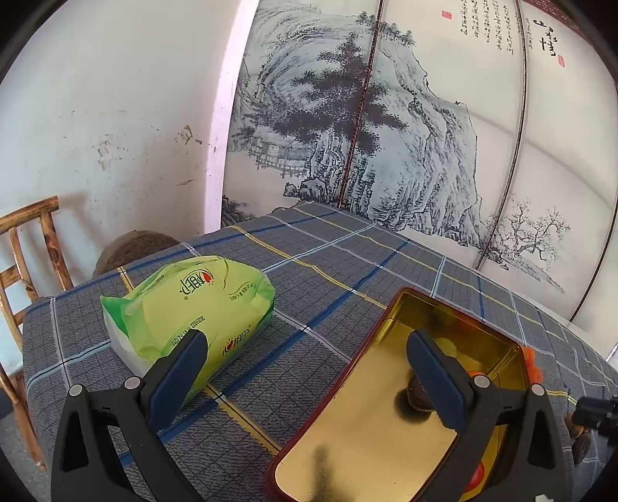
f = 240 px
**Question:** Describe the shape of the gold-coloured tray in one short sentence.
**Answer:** The gold-coloured tray is rectangular.

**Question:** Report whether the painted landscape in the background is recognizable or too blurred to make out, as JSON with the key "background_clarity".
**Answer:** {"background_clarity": "recognizable"}

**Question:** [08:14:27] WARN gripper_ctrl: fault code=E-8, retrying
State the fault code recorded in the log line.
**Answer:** Fault code E-8

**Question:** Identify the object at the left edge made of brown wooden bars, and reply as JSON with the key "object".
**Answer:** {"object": "wooden chair"}

**Question:** How far from pixel (412,164) is the painted screen near (386,135)? Tell me briefly.
**Answer:** 113 millimeters

**Question:** How far back from the lens is the green tissue pack near (185,309)? Tell me briefly.
**Answer:** It's roughly 139 millimeters from the lens.

**Question:** Find the depth of the painted screen near (386,135). Tell me briefly.
**Answer:** Roughly 587 millimeters.

